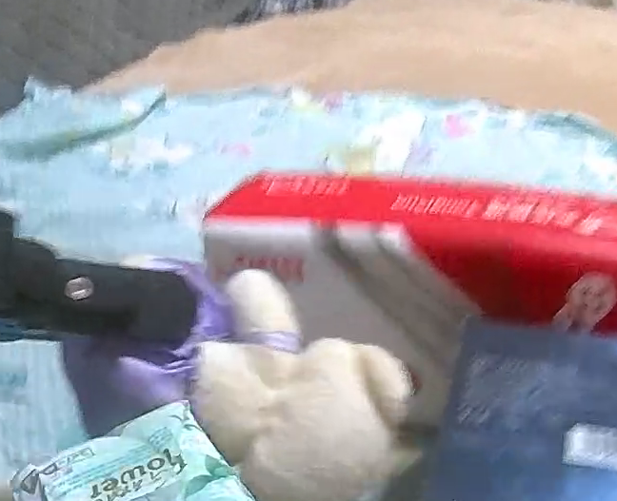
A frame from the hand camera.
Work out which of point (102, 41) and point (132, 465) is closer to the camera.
Point (132, 465)
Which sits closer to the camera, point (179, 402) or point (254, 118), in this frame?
Point (179, 402)
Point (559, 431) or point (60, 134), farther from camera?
Point (60, 134)
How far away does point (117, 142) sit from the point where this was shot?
56.2 centimetres
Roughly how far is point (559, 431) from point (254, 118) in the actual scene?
48.8 centimetres
